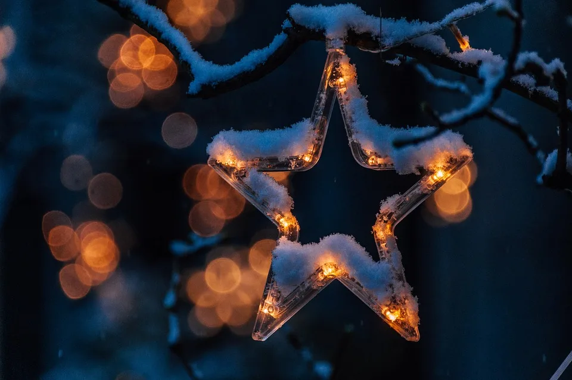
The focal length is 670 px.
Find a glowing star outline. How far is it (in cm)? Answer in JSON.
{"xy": [382, 227], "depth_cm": 54.5}
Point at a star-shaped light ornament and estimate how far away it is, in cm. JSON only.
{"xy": [336, 250], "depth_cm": 52.7}
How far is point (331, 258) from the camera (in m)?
0.525
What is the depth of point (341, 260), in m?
0.525
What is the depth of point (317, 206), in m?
0.806
